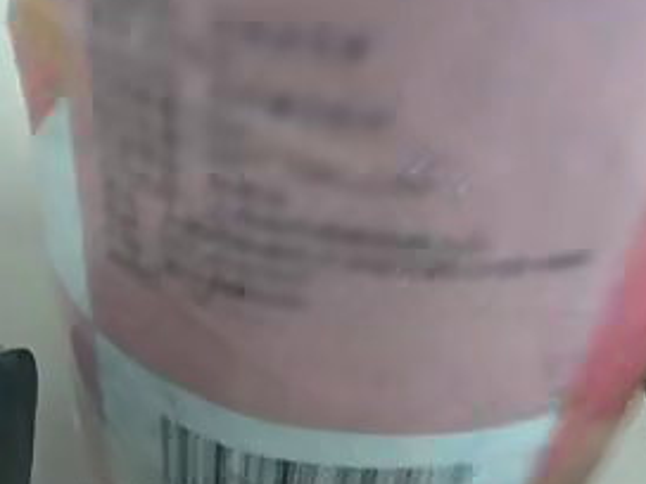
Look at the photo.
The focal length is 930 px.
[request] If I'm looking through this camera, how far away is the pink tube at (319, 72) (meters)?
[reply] 0.053 meters
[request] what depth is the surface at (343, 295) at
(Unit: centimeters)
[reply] 6.0 centimeters
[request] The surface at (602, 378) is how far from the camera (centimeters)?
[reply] 7.6 centimeters
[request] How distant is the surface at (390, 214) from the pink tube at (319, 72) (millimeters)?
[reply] 10 millimeters
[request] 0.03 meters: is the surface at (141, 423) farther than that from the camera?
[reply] Yes
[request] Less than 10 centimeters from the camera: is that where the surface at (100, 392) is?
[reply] Yes
